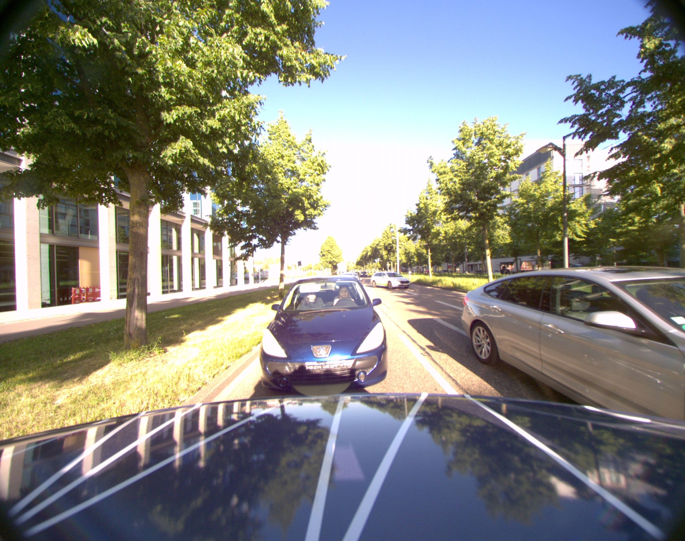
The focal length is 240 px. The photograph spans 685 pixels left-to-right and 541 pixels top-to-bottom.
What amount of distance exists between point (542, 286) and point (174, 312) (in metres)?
12.8

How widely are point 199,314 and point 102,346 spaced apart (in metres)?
4.20

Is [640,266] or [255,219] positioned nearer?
[255,219]

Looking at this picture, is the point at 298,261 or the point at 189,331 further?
the point at 298,261

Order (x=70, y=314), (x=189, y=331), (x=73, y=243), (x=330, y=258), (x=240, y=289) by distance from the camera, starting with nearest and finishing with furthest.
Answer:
(x=189, y=331)
(x=70, y=314)
(x=73, y=243)
(x=240, y=289)
(x=330, y=258)

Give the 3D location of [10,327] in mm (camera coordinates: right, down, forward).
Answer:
(-11207, 1814, 8094)

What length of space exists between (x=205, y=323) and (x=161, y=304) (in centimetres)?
829

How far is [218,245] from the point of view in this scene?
3131 cm

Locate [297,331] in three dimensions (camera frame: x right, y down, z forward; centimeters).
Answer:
(-63, 80, 330)

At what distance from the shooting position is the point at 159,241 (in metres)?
18.8

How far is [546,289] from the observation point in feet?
9.49

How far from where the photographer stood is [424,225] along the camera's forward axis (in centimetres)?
2571

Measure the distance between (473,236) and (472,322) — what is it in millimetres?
37012

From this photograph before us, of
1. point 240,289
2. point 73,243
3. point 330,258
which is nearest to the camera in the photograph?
point 73,243

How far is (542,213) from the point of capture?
84.4 feet

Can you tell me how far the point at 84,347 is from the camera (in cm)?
571

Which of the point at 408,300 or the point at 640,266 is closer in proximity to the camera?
the point at 408,300

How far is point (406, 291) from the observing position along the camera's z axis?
17819 millimetres

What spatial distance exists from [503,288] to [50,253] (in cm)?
2330

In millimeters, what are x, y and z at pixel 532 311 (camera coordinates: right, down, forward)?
(2336, 470, 2982)

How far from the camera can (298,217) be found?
12933mm

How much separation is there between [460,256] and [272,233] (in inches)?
2268

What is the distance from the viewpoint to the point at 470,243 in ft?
117
